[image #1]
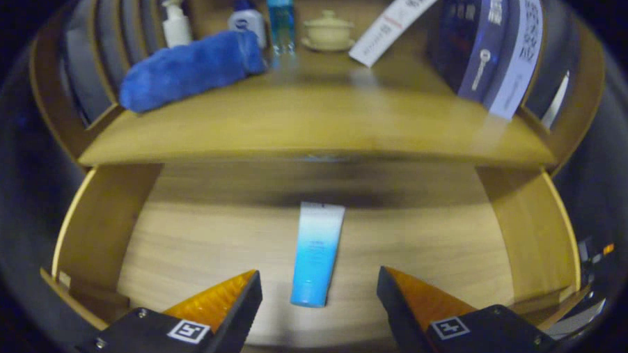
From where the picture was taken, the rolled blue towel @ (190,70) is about 7.4 inches away.
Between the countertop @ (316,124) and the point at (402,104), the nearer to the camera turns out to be the countertop @ (316,124).
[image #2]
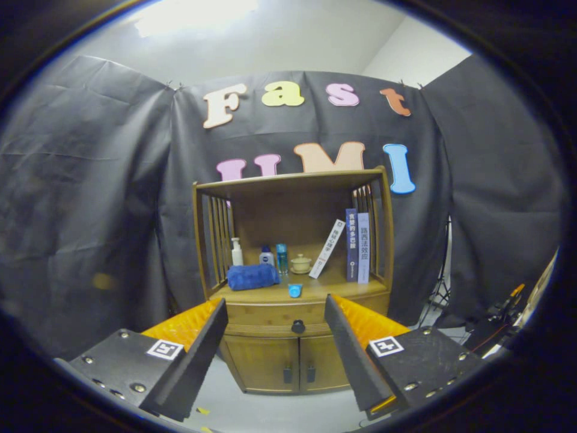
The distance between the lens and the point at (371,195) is 24.1 inches.
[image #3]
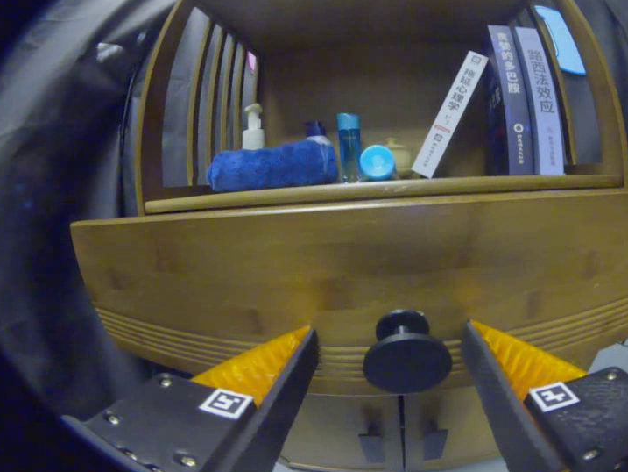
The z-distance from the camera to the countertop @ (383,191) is 9.1 inches.
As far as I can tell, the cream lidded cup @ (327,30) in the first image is 10.9 inches from the camera.
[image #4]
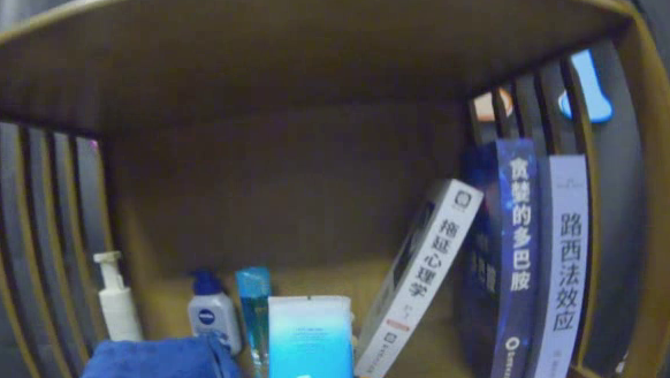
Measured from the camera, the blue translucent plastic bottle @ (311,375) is 4.7 inches away.
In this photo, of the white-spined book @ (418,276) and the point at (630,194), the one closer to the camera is the white-spined book @ (418,276).
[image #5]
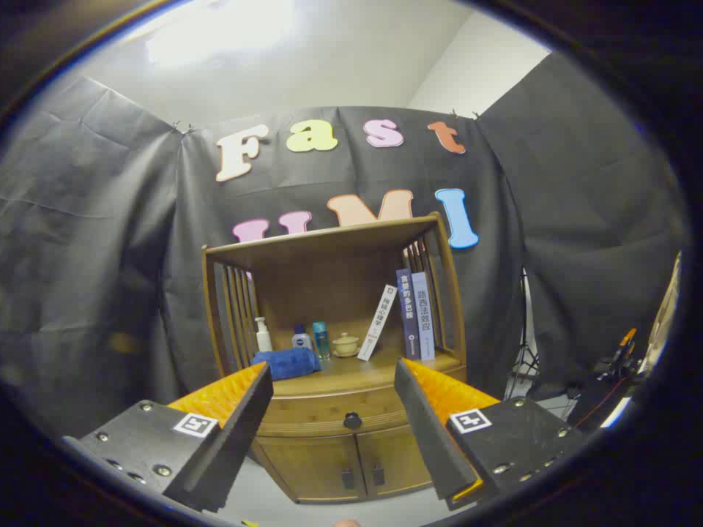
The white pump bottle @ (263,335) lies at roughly 27.2 inches from the camera.
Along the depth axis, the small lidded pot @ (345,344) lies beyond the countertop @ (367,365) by 3.9 inches.
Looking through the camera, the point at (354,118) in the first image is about 7.1 inches away.
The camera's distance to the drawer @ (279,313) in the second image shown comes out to 19.5 inches.
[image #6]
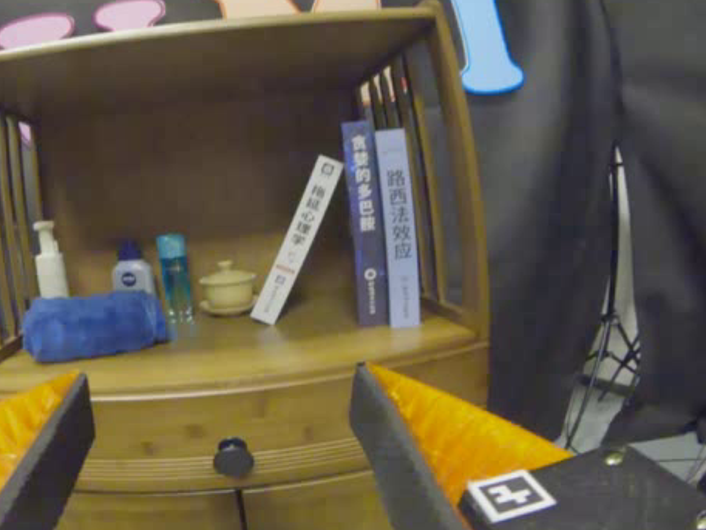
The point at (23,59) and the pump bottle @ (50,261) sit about 14.4 inches from each other.
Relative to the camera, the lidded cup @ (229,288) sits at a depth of 27.7 inches.
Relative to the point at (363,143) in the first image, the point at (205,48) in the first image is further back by 1.2 inches.
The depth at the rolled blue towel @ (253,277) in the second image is 24.0 inches.
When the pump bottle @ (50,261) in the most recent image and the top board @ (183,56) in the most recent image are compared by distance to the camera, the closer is the top board.
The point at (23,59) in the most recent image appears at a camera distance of 14.9 inches.
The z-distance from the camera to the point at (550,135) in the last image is 38.7 inches.
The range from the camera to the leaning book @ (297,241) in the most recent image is 25.4 inches.
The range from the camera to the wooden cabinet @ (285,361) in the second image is 18.9 inches.
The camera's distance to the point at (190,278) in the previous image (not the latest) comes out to 30.2 inches.
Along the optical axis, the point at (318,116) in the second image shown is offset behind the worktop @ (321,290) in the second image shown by 14.2 inches.
